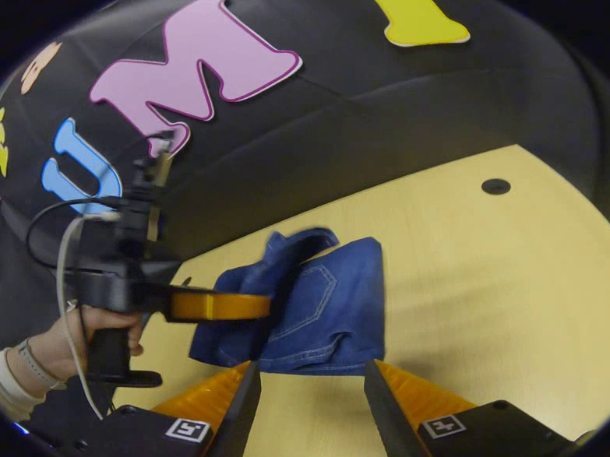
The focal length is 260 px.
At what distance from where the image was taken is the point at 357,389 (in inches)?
8.65

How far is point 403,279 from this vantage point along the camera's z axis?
31.4 cm

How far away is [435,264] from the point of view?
0.302 meters

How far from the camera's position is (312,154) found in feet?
1.644

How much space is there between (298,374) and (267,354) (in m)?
0.057

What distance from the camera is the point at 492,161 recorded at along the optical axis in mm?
394

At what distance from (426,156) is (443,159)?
44mm

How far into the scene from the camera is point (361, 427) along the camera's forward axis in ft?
0.571

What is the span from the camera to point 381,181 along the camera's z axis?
21.47 inches

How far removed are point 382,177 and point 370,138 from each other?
0.115 m

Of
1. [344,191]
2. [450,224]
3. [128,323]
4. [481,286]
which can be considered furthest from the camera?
[344,191]

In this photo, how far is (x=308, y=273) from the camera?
371 millimetres

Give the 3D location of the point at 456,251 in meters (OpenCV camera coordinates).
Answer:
(0.210, 0.030, 0.299)

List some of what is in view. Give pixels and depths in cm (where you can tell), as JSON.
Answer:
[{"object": "cable", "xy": [61, 282]}, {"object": "tabletop", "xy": [508, 302], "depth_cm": 19.9}]

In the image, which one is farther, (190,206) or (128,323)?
(190,206)

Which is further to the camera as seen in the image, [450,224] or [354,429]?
[450,224]

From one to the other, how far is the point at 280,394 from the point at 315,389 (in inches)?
2.13

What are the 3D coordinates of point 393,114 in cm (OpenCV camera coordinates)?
(16.6, -25.2, 41.5)
